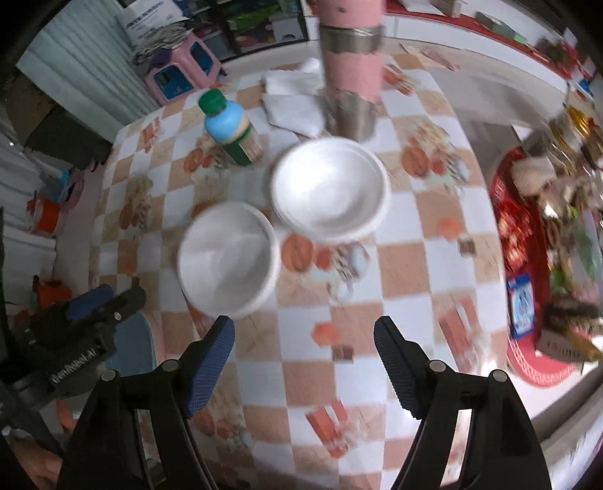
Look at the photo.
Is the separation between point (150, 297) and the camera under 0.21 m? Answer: no
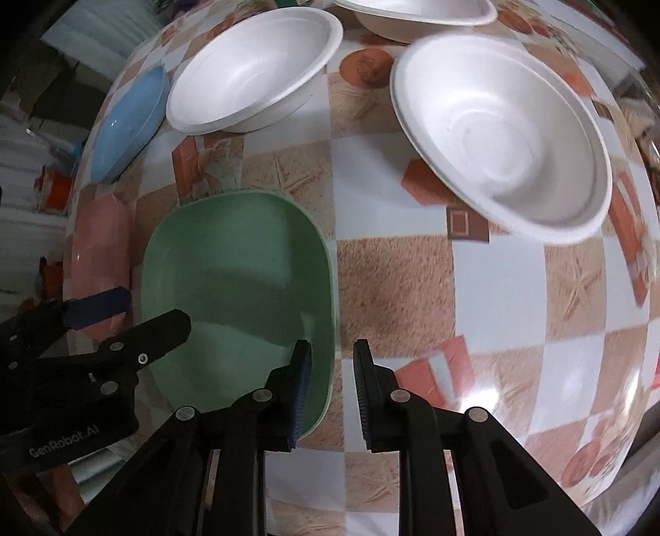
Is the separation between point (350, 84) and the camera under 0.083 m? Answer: no
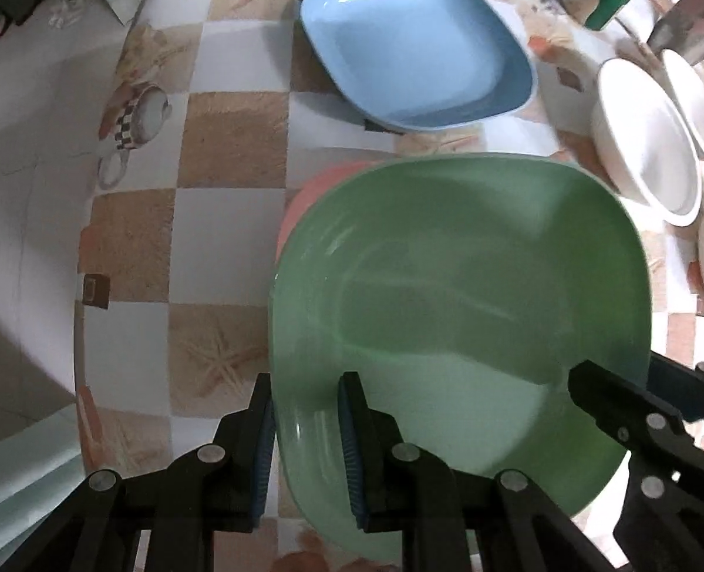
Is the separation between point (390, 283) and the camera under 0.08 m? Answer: no
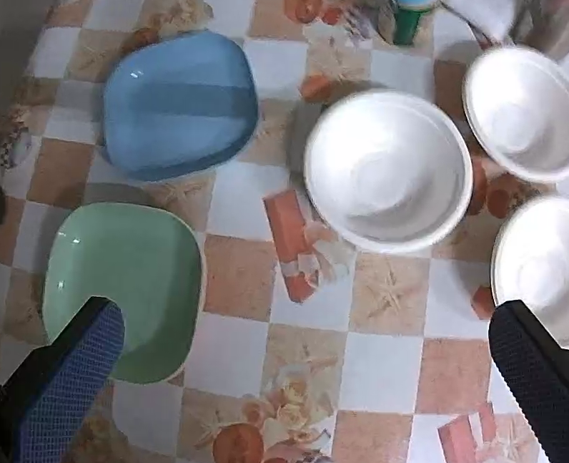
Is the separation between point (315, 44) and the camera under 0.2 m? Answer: no
